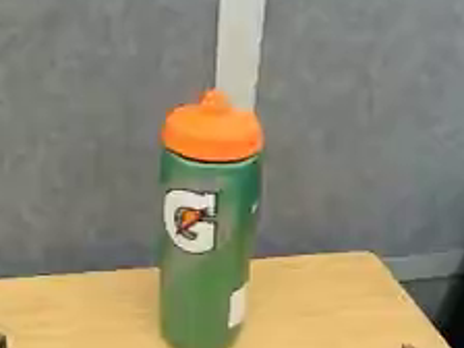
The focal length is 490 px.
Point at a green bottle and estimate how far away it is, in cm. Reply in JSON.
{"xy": [212, 137], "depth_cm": 33.1}
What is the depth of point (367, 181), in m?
0.57
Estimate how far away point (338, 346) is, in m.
0.46
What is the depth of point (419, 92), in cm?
52.1
